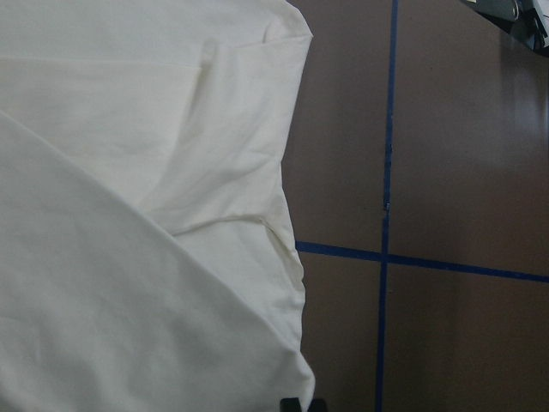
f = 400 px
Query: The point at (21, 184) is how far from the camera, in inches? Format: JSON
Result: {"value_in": 9.9}
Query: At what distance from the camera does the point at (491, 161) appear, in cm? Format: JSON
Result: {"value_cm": 59.0}
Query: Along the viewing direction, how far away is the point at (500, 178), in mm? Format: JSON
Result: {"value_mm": 597}
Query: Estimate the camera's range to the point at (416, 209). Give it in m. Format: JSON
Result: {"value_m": 0.488}
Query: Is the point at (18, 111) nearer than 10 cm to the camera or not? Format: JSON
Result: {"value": false}
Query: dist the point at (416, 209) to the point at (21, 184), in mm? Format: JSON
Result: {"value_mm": 409}
